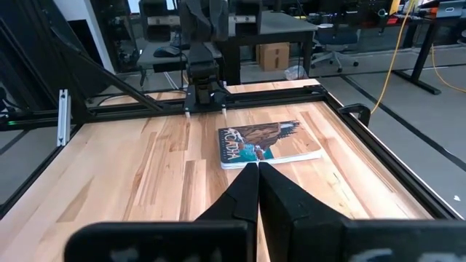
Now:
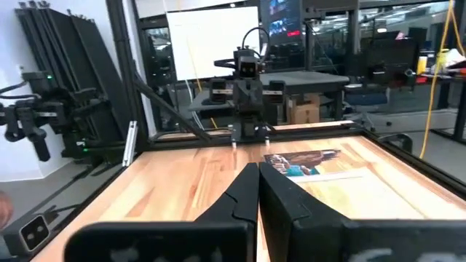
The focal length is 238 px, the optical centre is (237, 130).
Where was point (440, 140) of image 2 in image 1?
[400, 81]
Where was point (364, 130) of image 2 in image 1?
[326, 96]
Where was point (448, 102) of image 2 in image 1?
[413, 42]
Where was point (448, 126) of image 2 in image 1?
[408, 66]
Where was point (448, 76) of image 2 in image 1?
[418, 17]
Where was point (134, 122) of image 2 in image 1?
[65, 91]
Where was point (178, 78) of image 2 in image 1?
[131, 10]
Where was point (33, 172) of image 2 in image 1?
out of view
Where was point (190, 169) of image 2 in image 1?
[136, 149]
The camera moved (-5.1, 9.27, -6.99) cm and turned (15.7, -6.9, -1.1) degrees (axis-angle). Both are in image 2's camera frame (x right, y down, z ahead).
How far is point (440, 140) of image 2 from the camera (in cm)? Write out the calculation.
Match in image 1: (400, 81)
Lens distortion: small
Without the rotation = (400, 81) rotated by (-15.7, 6.9, 1.1) degrees = (443, 149)
Disparity in y = 149 − 140 = 9 px, too small to triangulate
Estimated depth ≈ 263.9 cm
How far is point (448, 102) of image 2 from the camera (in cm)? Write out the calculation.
Match in image 1: (413, 42)
Lens distortion: small
Without the rotation = (413, 42) rotated by (-15.7, 6.9, 1.1) degrees = (450, 110)
Disparity in y = 110 − 102 = 8 px, too small to triangulate
Estimated depth ≈ 354.5 cm
